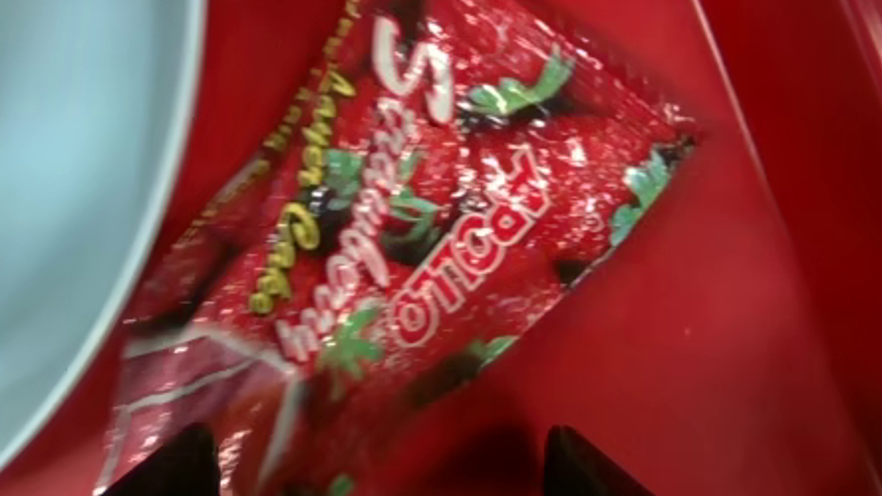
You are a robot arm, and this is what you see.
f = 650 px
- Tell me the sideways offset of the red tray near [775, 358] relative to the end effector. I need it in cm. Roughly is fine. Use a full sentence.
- Measured sideways from the fingers, the position of the red tray near [775, 358] is 6 centimetres to the right.
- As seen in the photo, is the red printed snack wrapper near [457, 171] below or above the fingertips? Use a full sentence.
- In the photo, the red printed snack wrapper near [457, 171] is above the fingertips.
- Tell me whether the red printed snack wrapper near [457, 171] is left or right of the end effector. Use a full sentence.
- In the photo, the red printed snack wrapper near [457, 171] is found to the right of the gripper.
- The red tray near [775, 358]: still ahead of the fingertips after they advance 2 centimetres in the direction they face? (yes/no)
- no
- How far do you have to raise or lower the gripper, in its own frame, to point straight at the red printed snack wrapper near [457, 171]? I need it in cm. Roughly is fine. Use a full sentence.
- For the arm to point straight at the red printed snack wrapper near [457, 171], its up/down shift in the gripper frame is 4 centimetres up.
